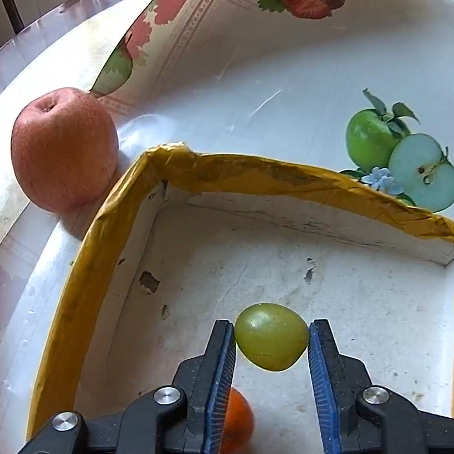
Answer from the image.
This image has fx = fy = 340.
### If the gripper fingers can only open to 0.47 inches, is the green grape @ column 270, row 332 too wide to fit between them? Yes or no?
Yes.

### To get the small orange @ column 239, row 415 onto the green grape, is the required image direction down or up?
Up.

